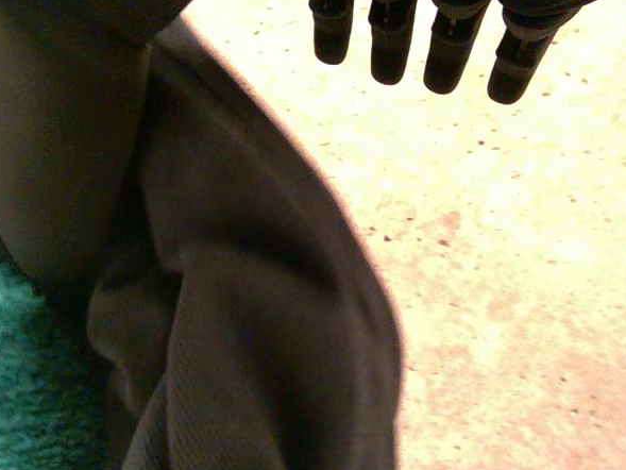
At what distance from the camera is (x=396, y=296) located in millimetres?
549

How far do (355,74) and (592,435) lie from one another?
55.5 cm

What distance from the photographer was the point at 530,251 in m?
0.541

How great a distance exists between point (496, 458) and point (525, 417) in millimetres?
64

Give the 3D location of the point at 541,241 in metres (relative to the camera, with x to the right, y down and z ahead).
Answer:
(0.296, 0.009, 0.540)

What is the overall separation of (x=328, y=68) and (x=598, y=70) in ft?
1.182

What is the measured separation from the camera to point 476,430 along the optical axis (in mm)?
530

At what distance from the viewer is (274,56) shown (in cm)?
58.5

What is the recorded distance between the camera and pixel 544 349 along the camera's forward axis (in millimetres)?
531

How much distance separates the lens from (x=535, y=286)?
21.14 inches

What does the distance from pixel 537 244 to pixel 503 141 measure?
5.56 inches

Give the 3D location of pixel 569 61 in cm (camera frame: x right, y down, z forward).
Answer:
(34.4, -23.3, 55.6)

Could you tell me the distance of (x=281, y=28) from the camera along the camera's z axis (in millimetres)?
588

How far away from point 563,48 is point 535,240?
264 millimetres

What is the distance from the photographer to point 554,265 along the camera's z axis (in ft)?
1.763

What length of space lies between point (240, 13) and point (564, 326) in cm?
61.1

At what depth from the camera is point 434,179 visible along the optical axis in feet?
1.827

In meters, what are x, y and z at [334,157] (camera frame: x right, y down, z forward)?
(0.029, -0.105, 0.569)
